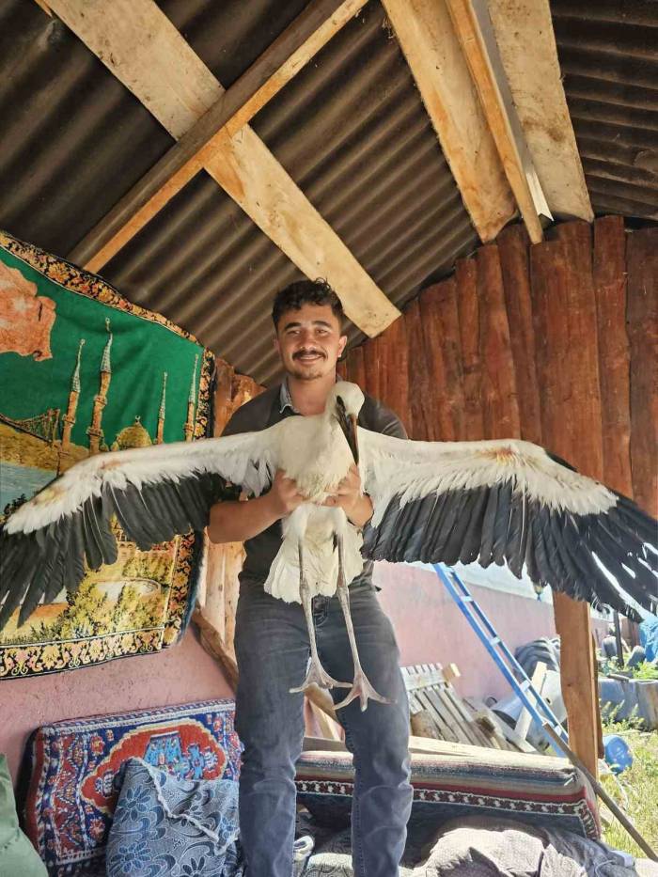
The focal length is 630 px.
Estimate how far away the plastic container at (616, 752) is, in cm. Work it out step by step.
Edge pixels: (618, 735), (618, 775)
Physical span ≈ 33.2 cm
Span in pixels = 775 − 735 = 40 px
Distance = focal length × physical span ÷ span in pixels = 630 × 33.2 ÷ 40 = 522.9 cm
